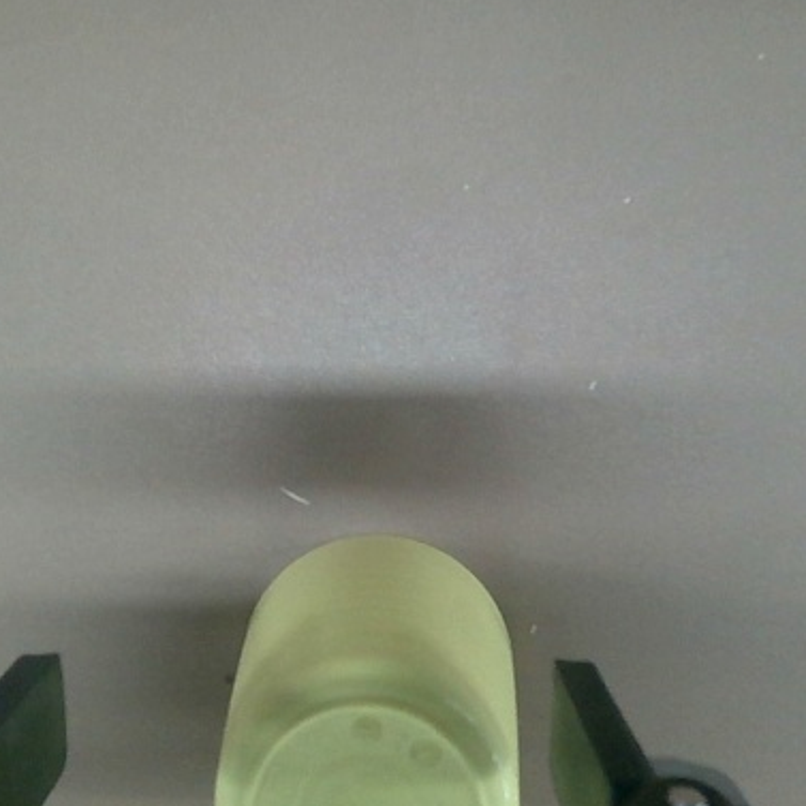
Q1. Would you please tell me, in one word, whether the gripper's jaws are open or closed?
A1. Open

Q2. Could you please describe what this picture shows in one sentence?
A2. A pale yellow-green cup sits on a plain grey surface between the two dark fingers of a gripper, with a few small white specks scattered around.

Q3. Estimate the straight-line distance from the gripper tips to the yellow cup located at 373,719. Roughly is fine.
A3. 1 inch

